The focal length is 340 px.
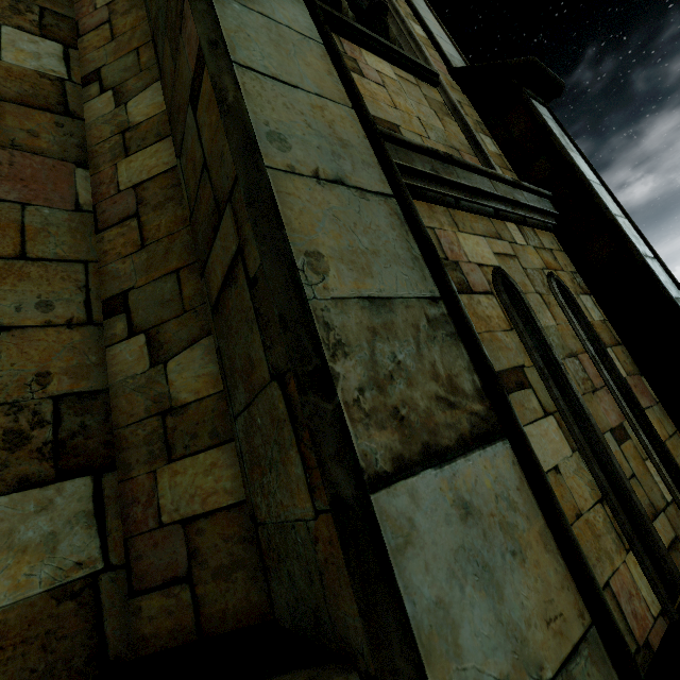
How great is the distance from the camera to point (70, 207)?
2.17m

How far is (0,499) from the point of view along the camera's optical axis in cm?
146

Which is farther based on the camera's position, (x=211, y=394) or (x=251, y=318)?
(x=211, y=394)

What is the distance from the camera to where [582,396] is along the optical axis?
2.71 m

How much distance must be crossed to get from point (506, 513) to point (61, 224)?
2.75m

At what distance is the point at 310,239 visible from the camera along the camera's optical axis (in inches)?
44.6

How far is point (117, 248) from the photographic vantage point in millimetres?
2092

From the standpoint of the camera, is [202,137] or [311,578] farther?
[202,137]

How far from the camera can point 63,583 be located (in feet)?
4.72

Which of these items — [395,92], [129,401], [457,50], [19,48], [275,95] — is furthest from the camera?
[457,50]

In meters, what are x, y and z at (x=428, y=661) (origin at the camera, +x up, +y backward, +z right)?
(-0.69, -0.73, 0.19)

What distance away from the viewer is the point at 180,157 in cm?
209

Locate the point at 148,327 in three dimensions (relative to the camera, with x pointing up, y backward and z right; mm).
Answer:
(68, -1881, -1061)

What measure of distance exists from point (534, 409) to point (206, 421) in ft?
6.79

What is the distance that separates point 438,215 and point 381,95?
61.2 inches

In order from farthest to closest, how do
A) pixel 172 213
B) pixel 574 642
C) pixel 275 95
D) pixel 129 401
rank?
1. pixel 172 213
2. pixel 129 401
3. pixel 275 95
4. pixel 574 642

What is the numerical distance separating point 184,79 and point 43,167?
45.4 inches

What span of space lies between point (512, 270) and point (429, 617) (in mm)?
2990

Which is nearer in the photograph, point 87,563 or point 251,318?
point 251,318

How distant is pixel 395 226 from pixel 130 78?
2547mm

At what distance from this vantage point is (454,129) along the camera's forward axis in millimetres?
4043

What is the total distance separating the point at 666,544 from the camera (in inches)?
93.4

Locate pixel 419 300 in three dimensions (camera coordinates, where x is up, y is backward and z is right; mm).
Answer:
(150, -1284, 299)
